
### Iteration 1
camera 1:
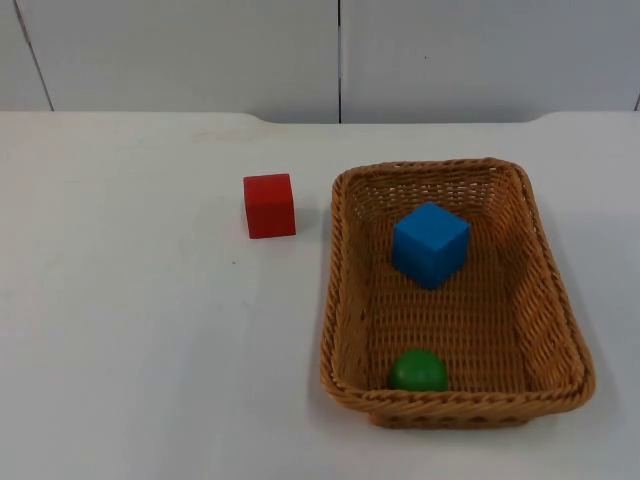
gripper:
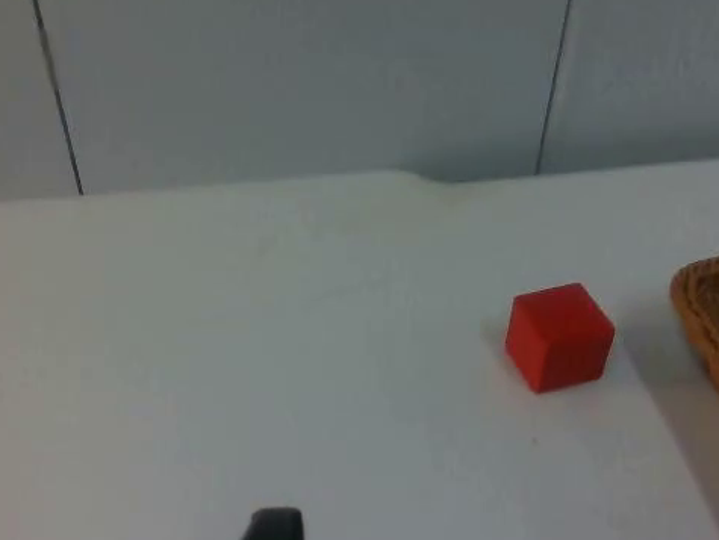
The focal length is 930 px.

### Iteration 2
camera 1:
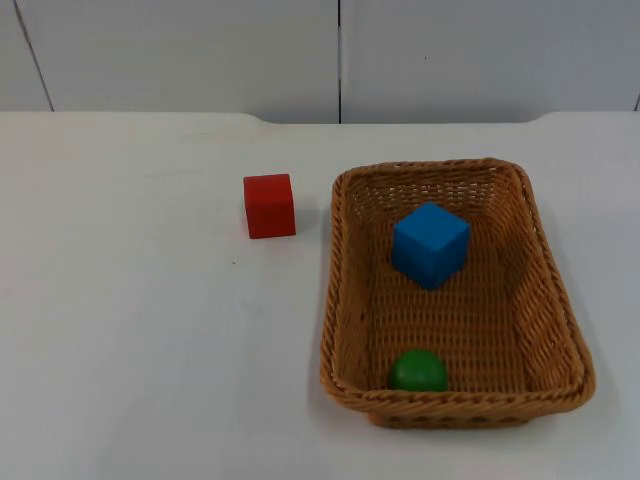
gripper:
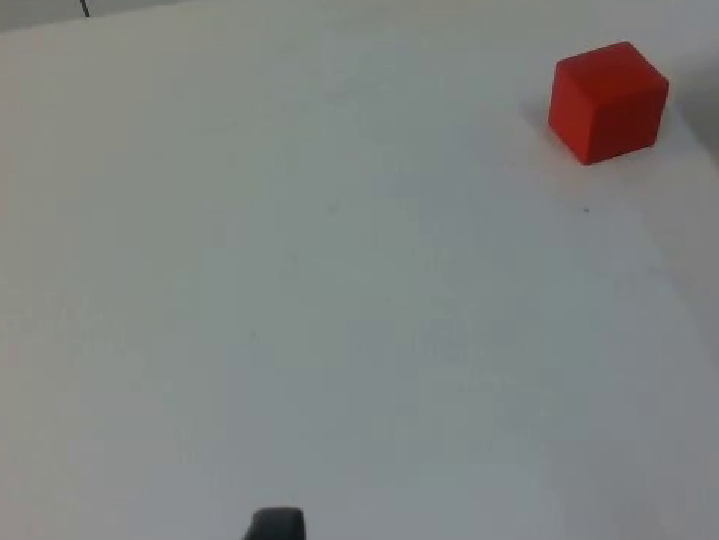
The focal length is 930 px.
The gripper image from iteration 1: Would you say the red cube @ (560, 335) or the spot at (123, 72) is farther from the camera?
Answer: the spot at (123, 72)
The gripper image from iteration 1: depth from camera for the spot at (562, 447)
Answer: around 0.584 m
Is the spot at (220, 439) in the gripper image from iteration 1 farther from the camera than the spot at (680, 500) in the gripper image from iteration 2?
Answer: yes
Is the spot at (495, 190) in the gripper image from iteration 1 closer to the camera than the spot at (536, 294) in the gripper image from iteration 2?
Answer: no
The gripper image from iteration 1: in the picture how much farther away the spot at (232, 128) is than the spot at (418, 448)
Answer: around 0.180 m
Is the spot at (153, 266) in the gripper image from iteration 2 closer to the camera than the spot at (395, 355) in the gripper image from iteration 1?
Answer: yes
